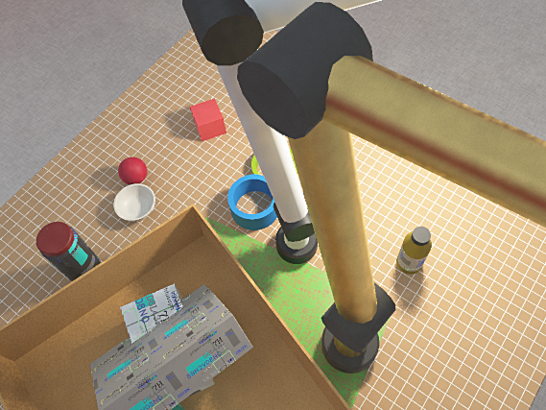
So how much further back is the block at pixel <208, 119> than the box at pixel <166, 363>, then? 32.5 cm more distance.
what is the distance from camera to the spot at pixel <99, 377> minus the distance to the spot at pixel <262, 109> Depth difference is 40.5 cm.
Looking at this photo, what's the depth of the bowl at pixel <134, 202>? The depth is 107.8 cm.
